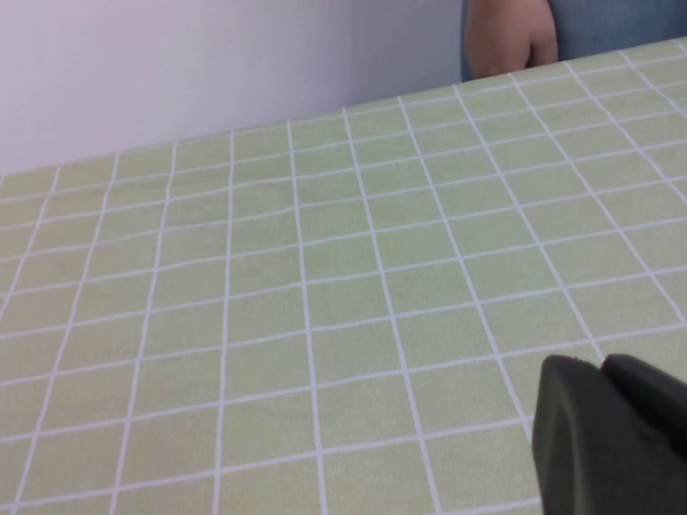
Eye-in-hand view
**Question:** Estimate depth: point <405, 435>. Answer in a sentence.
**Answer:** Point <405, 435> is at a depth of 0.320 metres.

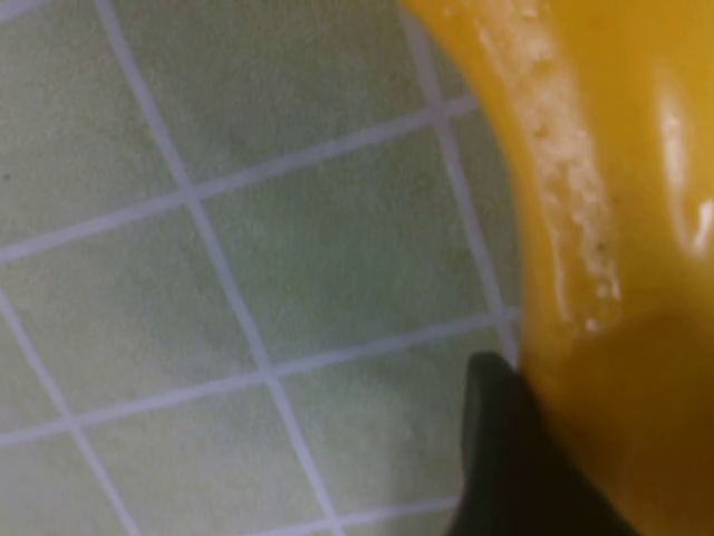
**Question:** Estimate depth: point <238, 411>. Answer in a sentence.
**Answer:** Point <238, 411> is at a depth of 0.139 metres.

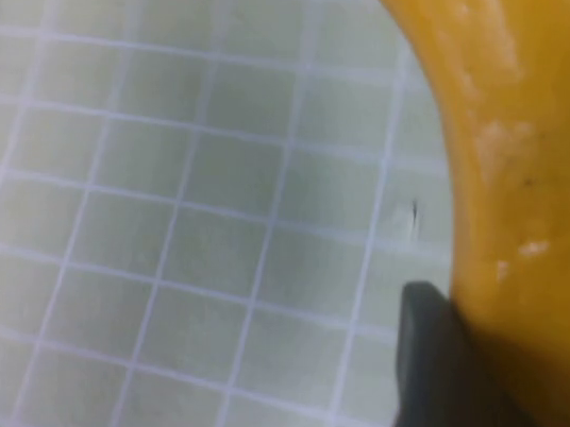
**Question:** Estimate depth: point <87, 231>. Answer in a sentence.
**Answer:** Point <87, 231> is at a depth of 0.310 metres.

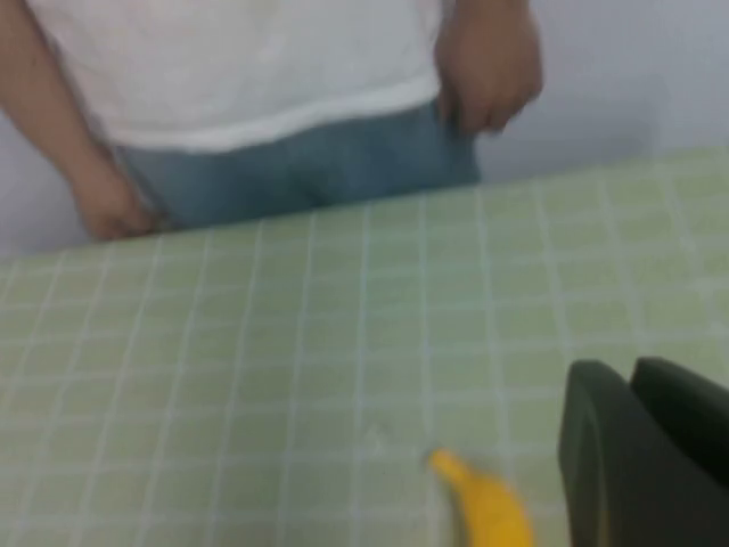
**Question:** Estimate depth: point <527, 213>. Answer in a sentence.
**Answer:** Point <527, 213> is at a depth of 0.543 metres.

